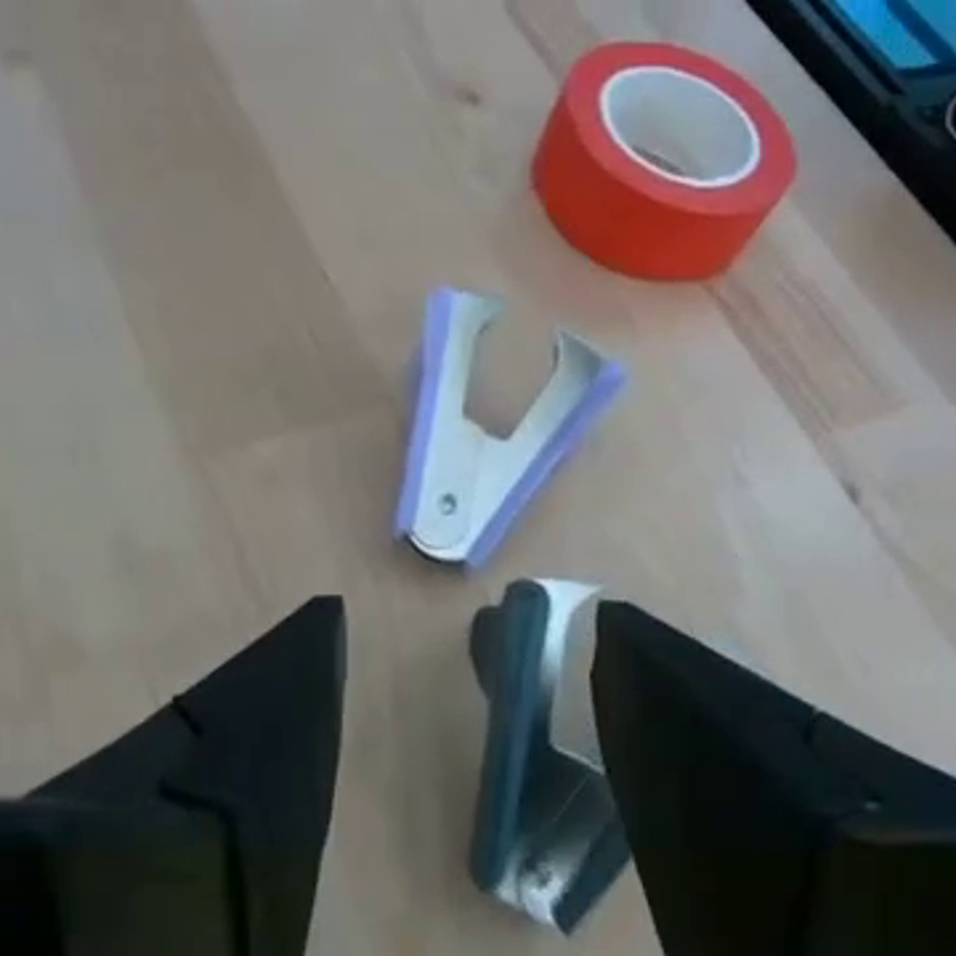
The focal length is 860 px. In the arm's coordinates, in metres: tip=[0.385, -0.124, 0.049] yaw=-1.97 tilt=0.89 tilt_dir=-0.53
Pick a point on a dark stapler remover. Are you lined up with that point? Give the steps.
Dark stapler remover: at (537, 758)
Spot straight below the gripper: (391, 745)
Offset right in the picture: about 0.018 m
Offset up in the picture: about -0.007 m
Picture right, in the arm's axes = (cos(yaw), sin(yaw)) = (cos(-1.97), sin(-1.97)) = (-0.389, -0.921)
Picture up, in the arm's axes = (-sin(yaw), cos(yaw)) = (0.921, -0.389)
Move = offset right * picture right + offset up * picture up = 0.018 * (-0.389, -0.921) + (-0.007) * (0.921, -0.389) = (-0.013, -0.014) m
New position = tip + move = (0.385, -0.124) + (-0.013, -0.014) = (0.372, -0.138) m
Distance to move = sqrt((-0.013)^2 + (-0.014)^2) = 0.019 m
Lined up (within 0.02 m)? 0.019 < 0.02, so yes
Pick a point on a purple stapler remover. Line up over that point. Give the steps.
Purple stapler remover: at (476, 436)
Spot straight below the gripper: (391, 745)
Offset right in the picture: about 0.015 m
Offset up in the picture: about 0.059 m
Picture right, in the arm's axes = (cos(yaw), sin(yaw)) = (cos(-1.97), sin(-1.97)) = (-0.389, -0.921)
Picture up, in the arm's axes = (-sin(yaw), cos(yaw)) = (0.921, -0.389)
Move = offset right * picture right + offset up * picture up = 0.015 * (-0.389, -0.921) + 0.059 * (0.921, -0.389) = (0.049, -0.037) m
New position = tip + move = (0.385, -0.124) + (0.049, -0.037) = (0.434, -0.161) m
Distance to move = sqrt(0.049^2 + (-0.037)^2) = 0.061 m
Lined up before the move (within 0.02 m)? 0.061 >= 0.02, so no
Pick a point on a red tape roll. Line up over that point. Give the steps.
Red tape roll: at (665, 163)
Spot straight below the gripper: (391, 745)
Offset right in the picture: about 0.069 m
Offset up in the picture: about 0.147 m
Picture right, in the arm's axes = (cos(yaw), sin(yaw)) = (cos(-1.97), sin(-1.97)) = (-0.389, -0.921)
Picture up, in the arm's axes = (-sin(yaw), cos(yaw)) = (0.921, -0.389)
Move = offset right * picture right + offset up * picture up = 0.069 * (-0.389, -0.921) + 0.147 * (0.921, -0.389) = (0.109, -0.121) m
New position = tip + move = (0.385, -0.124) + (0.109, -0.121) = (0.494, -0.245) m
Distance to move = sqrt(0.109^2 + (-0.121)^2) = 0.163 m
Lined up before the move (within 0.02 m)? 0.163 >= 0.02, so no
